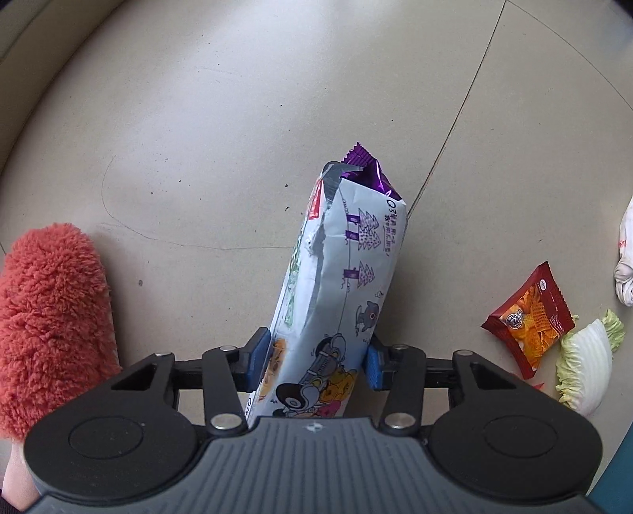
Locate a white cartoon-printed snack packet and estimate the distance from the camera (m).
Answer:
column 336, row 276, 0.106 m
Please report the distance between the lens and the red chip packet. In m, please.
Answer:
0.152
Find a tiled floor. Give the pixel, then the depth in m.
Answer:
column 198, row 118, 0.176 m
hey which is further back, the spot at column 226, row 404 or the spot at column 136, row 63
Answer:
spot at column 136, row 63
